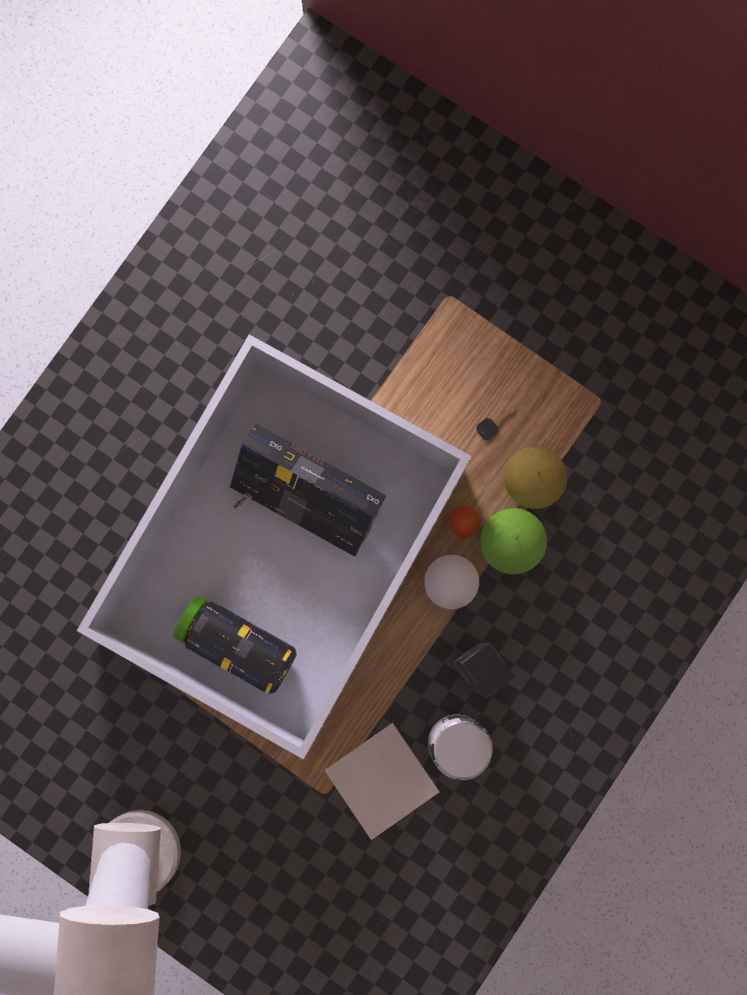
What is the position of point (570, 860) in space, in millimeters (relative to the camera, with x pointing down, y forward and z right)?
(658, 2416, 357)

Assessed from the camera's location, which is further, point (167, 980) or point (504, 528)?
point (167, 980)

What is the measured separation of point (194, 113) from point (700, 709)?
58.53 inches

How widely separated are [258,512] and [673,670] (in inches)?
21.74

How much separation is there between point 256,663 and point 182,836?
0.240m

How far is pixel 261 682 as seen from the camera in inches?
62.63

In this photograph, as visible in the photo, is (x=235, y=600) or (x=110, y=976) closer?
(x=110, y=976)

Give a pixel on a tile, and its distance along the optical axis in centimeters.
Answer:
(381, 781), 163.1 centimeters

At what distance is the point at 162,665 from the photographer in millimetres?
1589

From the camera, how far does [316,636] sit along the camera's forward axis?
5.420 ft

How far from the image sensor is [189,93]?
2.591 metres

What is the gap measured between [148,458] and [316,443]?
0.700ft

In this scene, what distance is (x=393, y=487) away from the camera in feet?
5.493

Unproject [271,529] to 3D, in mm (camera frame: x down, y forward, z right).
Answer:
(40, 1668, -127)

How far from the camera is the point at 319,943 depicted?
5.290 ft

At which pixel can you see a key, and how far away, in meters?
[492, 425], 1.683 meters

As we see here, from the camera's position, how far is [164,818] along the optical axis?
5.333ft

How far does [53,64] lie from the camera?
8.527ft
